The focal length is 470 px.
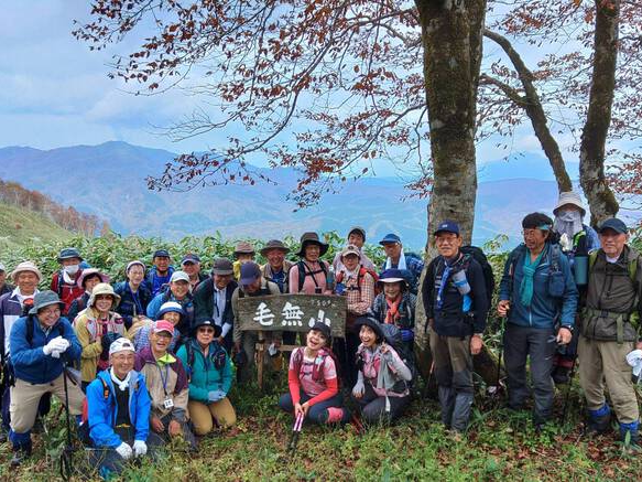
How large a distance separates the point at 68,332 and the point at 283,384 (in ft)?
9.77

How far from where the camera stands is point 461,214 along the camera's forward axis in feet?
18.5

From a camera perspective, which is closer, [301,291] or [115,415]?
[115,415]

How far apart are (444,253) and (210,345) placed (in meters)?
3.15

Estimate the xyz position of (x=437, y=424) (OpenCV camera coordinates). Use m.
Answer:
(1.32, 2.06, 5.29)

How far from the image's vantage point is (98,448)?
4.88 m

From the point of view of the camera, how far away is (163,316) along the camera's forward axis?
5651 mm

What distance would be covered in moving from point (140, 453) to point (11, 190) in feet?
236

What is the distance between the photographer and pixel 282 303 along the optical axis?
6.13m

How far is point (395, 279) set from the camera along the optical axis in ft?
18.9

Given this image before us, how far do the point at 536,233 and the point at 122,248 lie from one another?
956 centimetres

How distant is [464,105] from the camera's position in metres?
5.55

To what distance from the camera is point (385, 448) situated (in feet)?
16.2

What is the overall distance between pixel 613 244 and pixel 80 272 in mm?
6726

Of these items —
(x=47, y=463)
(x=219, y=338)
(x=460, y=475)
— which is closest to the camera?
(x=460, y=475)

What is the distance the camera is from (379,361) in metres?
5.43

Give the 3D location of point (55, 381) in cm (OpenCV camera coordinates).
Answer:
(-304, 160, 531)

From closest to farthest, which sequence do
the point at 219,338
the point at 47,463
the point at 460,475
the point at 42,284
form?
the point at 460,475 < the point at 47,463 < the point at 219,338 < the point at 42,284

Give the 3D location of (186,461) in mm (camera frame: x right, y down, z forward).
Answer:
(-1429, 2343, 4958)

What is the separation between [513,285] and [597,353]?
1.10 m

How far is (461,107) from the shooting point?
5.55 meters

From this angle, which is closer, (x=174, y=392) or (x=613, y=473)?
(x=613, y=473)

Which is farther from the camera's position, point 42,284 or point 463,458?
point 42,284
